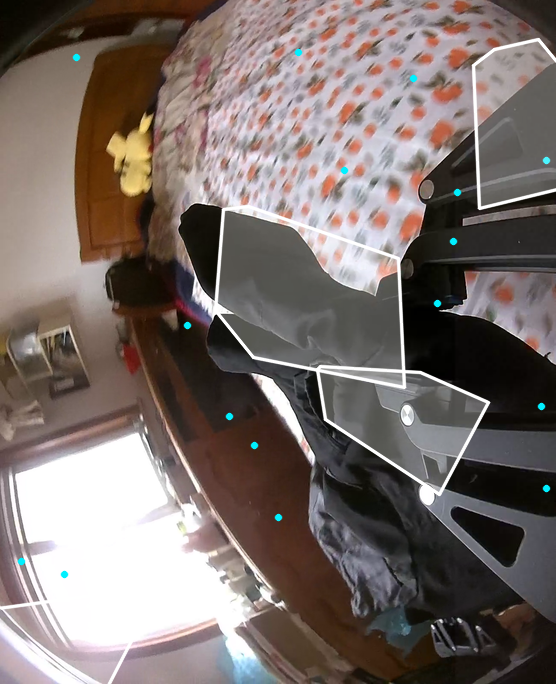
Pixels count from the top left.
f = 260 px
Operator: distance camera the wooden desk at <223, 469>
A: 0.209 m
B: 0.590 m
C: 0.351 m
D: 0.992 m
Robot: D
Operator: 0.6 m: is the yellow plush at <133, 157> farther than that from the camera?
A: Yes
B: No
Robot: A
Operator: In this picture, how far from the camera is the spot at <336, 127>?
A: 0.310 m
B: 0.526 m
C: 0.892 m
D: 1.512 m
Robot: A
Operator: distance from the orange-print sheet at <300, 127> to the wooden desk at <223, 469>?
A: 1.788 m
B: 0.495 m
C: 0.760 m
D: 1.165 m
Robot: D
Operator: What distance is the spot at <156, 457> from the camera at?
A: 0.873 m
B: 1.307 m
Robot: B
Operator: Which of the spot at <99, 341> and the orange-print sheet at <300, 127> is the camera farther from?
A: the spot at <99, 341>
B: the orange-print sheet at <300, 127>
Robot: A
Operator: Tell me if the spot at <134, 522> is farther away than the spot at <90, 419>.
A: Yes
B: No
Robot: B
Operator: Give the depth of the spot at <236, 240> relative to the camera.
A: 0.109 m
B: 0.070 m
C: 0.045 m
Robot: A
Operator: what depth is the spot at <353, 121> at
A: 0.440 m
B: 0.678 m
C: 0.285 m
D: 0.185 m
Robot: C
